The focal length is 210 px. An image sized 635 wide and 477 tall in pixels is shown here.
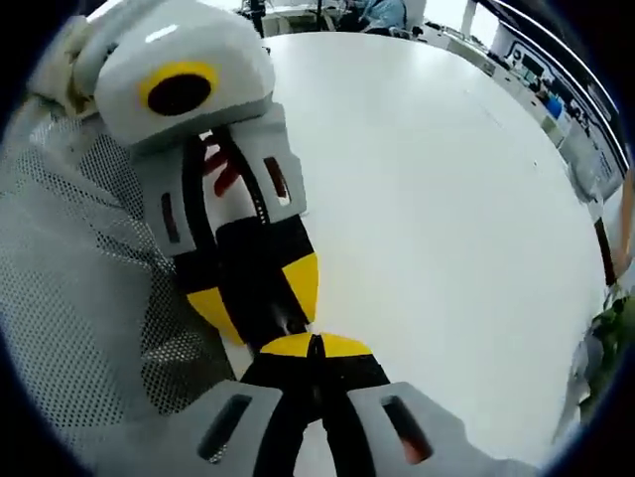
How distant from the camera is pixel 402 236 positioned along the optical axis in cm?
16.3

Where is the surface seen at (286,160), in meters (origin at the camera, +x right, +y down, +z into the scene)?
(-0.015, -0.040, 0.101)

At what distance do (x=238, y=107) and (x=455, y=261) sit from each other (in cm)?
19.3

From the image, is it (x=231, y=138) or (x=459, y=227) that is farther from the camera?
(x=459, y=227)

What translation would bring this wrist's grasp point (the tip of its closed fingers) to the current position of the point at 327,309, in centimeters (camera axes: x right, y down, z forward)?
(-0.3, -0.5, 1.4)

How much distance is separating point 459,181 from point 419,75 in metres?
0.317

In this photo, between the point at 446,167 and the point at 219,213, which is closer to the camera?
the point at 219,213

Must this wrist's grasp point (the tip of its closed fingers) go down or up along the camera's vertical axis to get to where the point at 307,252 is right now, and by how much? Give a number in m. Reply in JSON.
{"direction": "up", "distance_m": 0.047}

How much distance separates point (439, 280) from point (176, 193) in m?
0.191

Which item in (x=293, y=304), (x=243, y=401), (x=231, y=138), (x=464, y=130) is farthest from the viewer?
(x=464, y=130)

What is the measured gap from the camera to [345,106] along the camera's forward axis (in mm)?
229

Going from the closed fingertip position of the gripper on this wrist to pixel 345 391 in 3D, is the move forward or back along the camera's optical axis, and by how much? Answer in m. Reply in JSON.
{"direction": "back", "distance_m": 0.071}

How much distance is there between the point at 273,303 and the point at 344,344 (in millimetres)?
53

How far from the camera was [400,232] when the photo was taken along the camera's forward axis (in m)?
0.164

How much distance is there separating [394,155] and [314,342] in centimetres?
19.1

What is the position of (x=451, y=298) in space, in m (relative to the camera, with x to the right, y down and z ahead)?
(0.114, 0.051, 0.143)

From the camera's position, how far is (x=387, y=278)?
15.0cm

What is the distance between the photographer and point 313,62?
29.6 centimetres

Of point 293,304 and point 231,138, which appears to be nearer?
point 231,138

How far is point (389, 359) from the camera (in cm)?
12.7

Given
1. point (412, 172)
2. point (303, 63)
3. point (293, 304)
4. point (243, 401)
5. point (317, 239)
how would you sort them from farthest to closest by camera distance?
1. point (303, 63)
2. point (412, 172)
3. point (317, 239)
4. point (293, 304)
5. point (243, 401)

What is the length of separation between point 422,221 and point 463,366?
0.455ft

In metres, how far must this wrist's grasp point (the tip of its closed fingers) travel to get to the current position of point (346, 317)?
0.016

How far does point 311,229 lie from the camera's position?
164 millimetres

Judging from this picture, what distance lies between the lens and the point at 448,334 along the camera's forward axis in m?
0.132

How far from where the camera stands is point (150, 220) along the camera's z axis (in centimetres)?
8.1

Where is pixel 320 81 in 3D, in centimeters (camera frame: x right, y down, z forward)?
(0.8, -24.3, 25.8)
